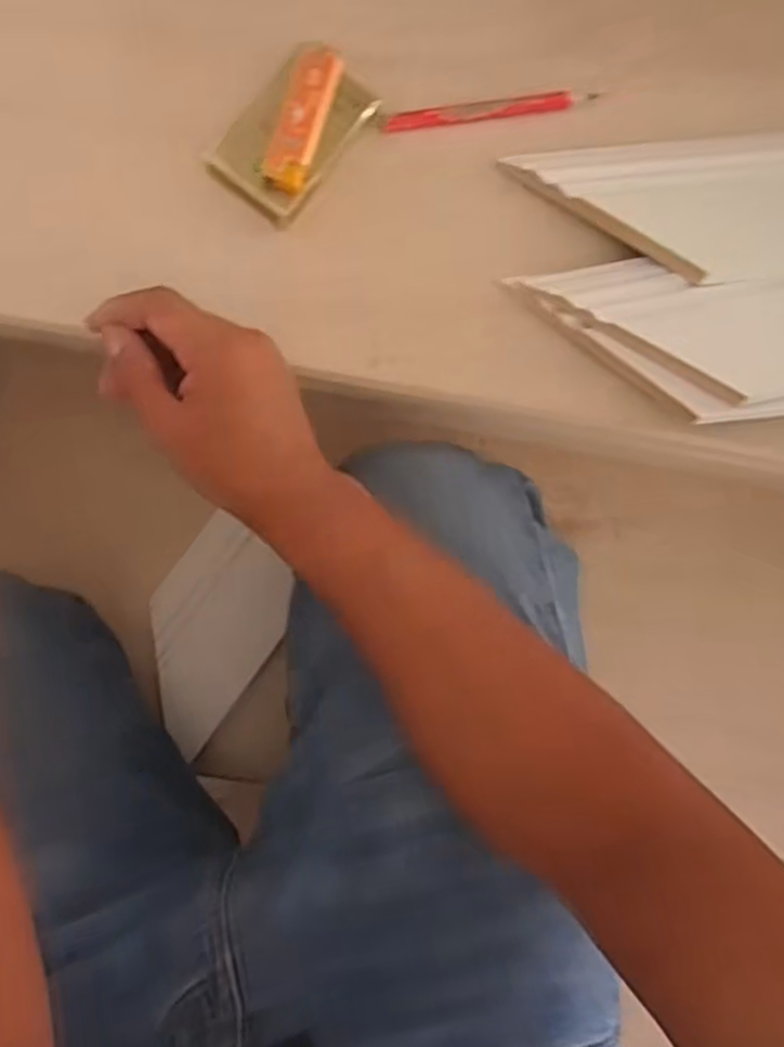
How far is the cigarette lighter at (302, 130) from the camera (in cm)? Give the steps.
Edges: (324, 45), (277, 191)
Real size ≈ 8.4 cm
Size in the image = √((324 − 277)² + (191 − 45)²) = 153 px
Focal length ≈ 820 px
Distance from the camera = focal length × real size / size in the image = 820 × 8.4 / 153 = 45.0 cm
